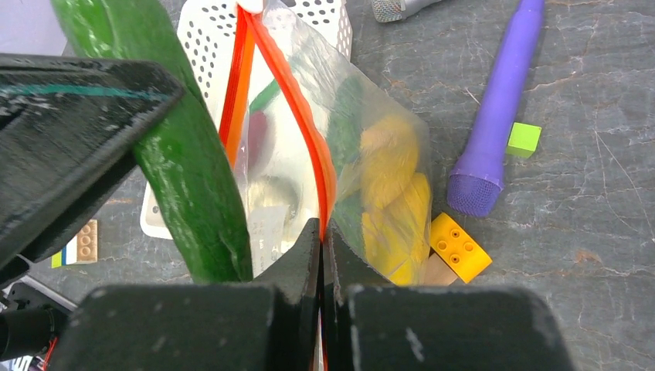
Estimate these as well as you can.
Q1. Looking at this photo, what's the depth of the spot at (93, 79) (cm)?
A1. 9

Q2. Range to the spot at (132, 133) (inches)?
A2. 4

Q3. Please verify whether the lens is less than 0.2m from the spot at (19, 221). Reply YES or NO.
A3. YES

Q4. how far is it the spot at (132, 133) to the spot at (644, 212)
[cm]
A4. 40

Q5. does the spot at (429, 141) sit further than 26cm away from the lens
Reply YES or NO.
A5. YES

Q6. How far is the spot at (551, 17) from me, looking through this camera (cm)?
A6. 35

